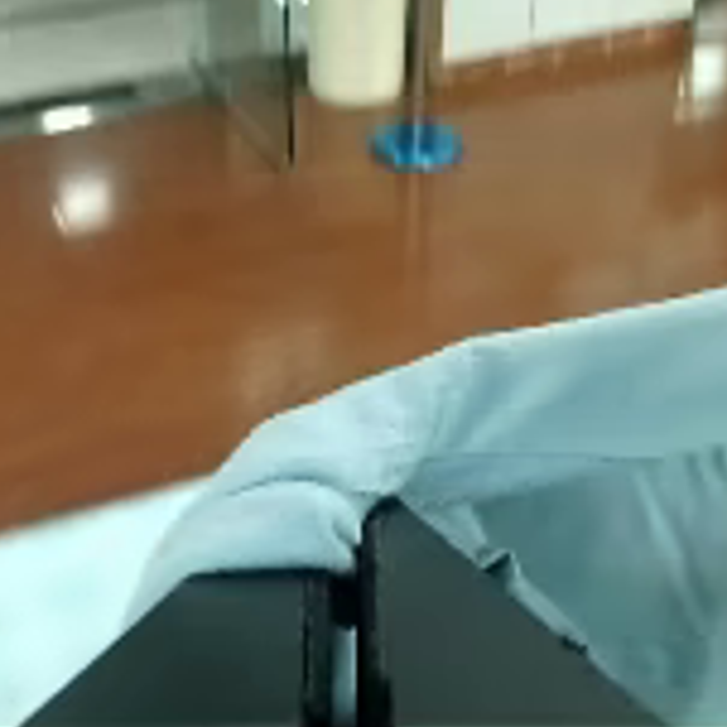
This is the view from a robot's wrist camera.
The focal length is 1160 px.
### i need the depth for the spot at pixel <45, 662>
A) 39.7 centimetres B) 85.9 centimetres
B

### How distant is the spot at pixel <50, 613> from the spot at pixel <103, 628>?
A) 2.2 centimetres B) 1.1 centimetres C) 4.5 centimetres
C

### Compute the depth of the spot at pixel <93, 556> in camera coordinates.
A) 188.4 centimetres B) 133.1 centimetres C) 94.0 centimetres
C

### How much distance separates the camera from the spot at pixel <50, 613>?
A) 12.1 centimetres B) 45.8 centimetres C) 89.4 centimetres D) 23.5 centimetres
C

